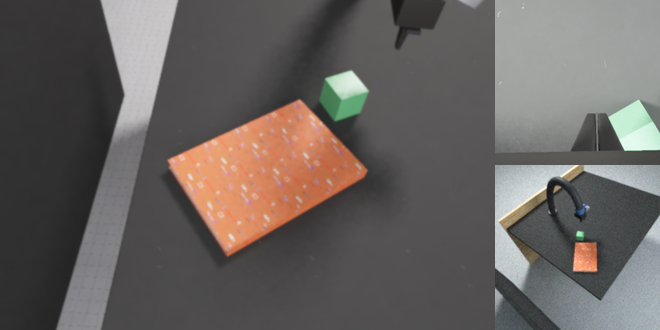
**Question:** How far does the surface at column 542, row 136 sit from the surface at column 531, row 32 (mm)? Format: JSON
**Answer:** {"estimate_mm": 127}

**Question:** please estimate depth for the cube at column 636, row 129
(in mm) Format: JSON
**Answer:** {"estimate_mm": 170}

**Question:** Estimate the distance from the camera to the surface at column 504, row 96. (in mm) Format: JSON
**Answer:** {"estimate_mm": 224}

